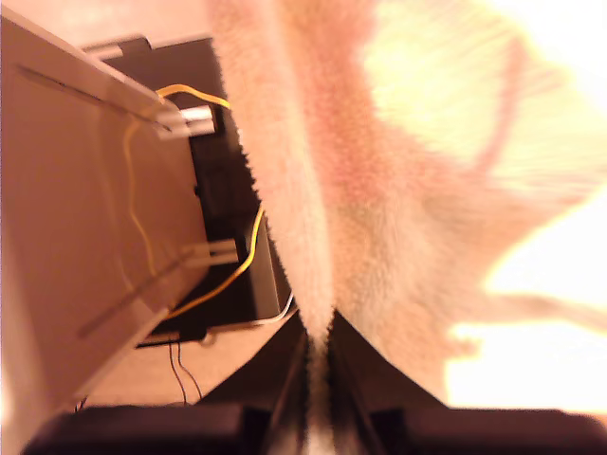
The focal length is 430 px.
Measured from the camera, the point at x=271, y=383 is 8.6 centimeters away.
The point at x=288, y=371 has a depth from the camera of 9.1 centimeters.
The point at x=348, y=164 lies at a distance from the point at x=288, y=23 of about 4.6 centimeters.
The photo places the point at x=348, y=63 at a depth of 13.1 centimeters.
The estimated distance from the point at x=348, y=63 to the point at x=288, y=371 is 9.1 centimeters.
